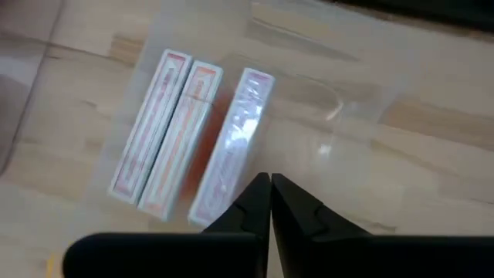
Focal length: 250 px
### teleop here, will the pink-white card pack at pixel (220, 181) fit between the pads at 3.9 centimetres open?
Yes

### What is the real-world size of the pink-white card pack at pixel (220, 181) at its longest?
9.1 centimetres

